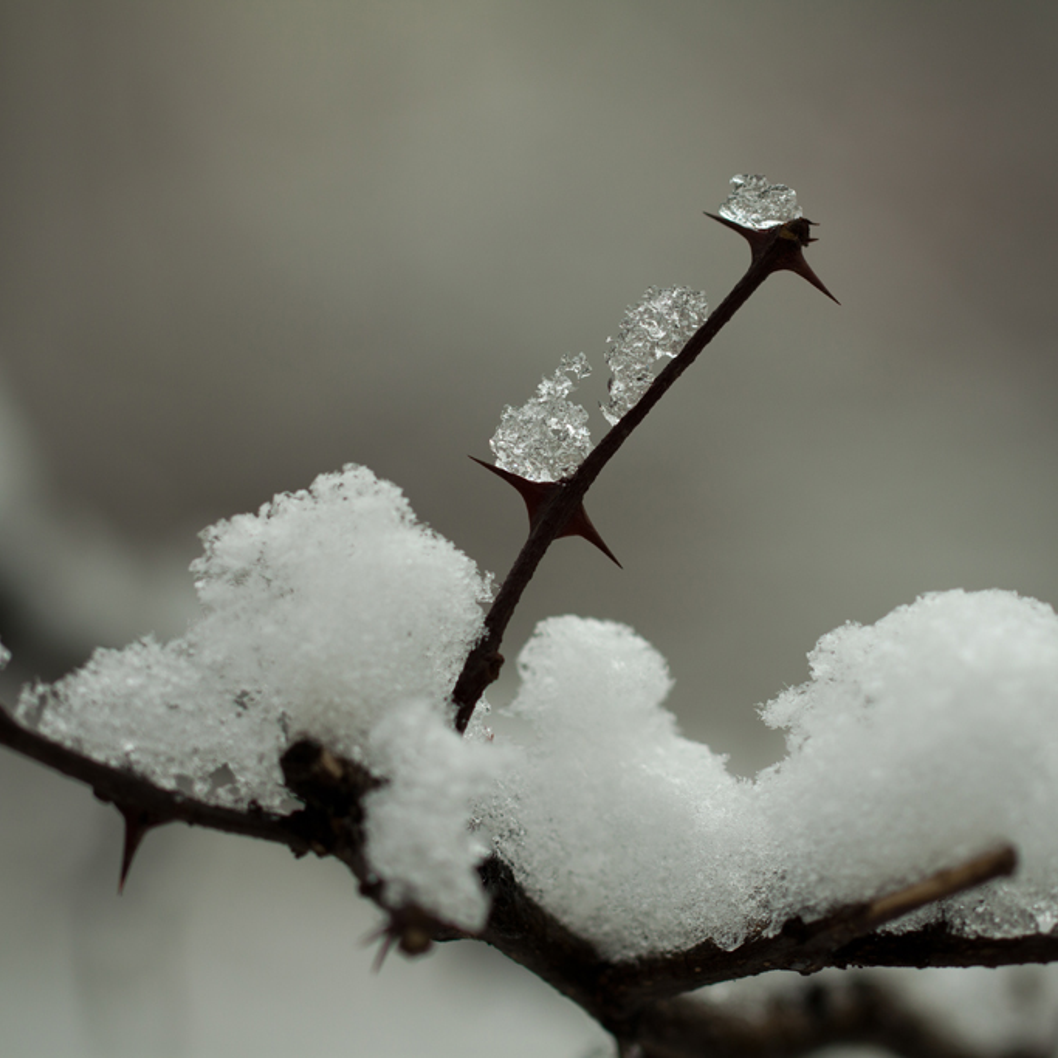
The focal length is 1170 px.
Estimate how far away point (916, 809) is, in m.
0.087
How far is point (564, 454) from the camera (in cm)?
10.4
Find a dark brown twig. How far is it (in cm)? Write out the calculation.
Location: (595, 460)
Edge pixels: (453, 704), (790, 222)
Apparent size = √((790 − 453)² + (704 − 222)²) = 588 px
Physical size ≈ 5.0 cm
Distance = focal length × physical size / apparent size = 1170 × 5.0 / 588 = 9.9 cm
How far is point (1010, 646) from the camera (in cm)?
8.7
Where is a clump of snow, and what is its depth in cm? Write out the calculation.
Location: (282, 648)
Edge pixels: (85, 752), (456, 549)
Apparent size = √((456 − 85)² + (752 − 549)²) = 423 px
Physical size ≈ 3.4 cm
Distance = focal length × physical size / apparent size = 1170 × 3.4 / 423 = 9.4 cm
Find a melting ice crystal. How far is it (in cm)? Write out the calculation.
Location: (649, 343)
Edge pixels: (601, 412), (688, 287)
Apparent size = √((688 − 601)² + (412 − 287)²) = 152 px
Physical size ≈ 1.3 cm
Distance = focal length × physical size / apparent size = 1170 × 1.3 / 152 = 10.0 cm
